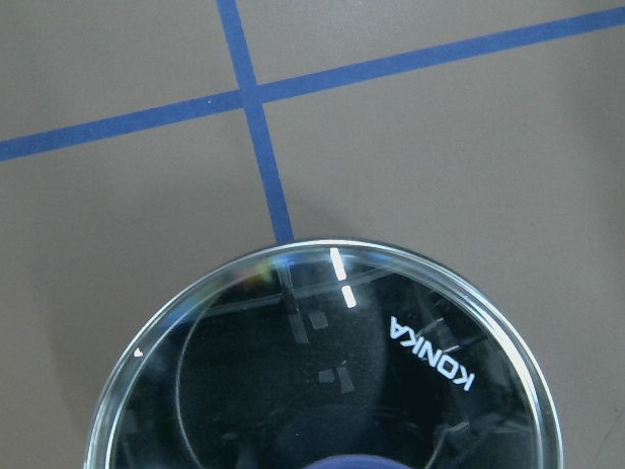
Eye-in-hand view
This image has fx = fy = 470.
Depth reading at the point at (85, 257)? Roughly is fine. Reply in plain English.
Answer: 25 centimetres, roughly.
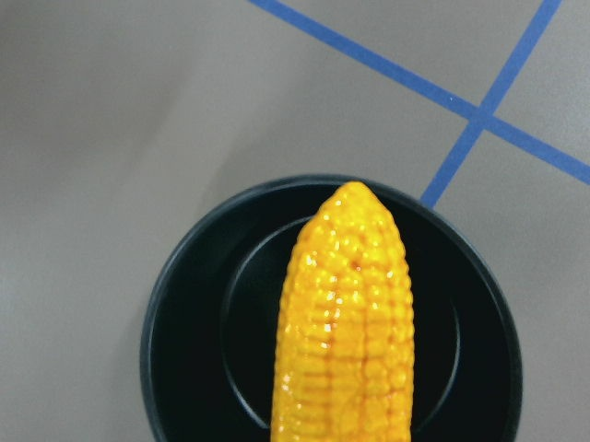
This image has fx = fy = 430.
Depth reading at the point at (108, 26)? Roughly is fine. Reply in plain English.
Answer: 33 centimetres, roughly.
